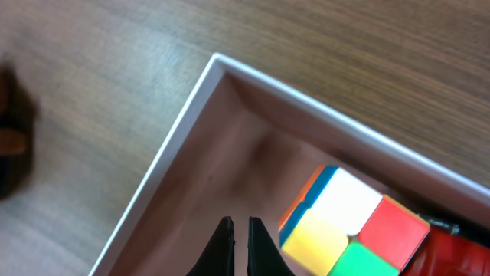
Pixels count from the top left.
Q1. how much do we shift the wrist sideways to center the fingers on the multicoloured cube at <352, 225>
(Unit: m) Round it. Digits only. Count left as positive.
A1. -0.05

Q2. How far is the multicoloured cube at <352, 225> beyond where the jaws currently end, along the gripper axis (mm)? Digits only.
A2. 15

